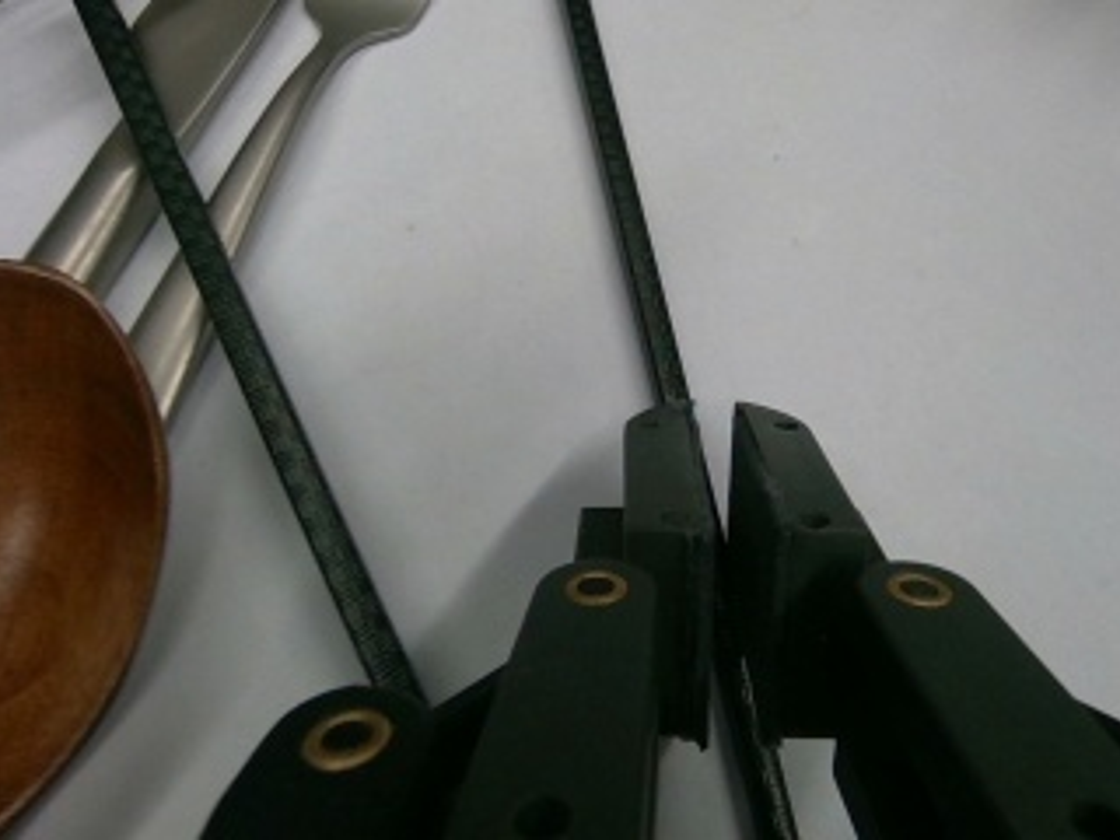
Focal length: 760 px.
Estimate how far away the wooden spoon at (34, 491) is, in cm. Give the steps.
Actual size ≈ 5.9 cm
Edge pixels: (34, 267), (34, 796)
Size in the image = 796 - 267 = 529 px
Depth = focal length * actual size / size in the image = 760 * 5.9 / 529 = 8.5 cm
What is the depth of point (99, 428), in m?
0.088
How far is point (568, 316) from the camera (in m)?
0.128
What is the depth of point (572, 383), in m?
0.122
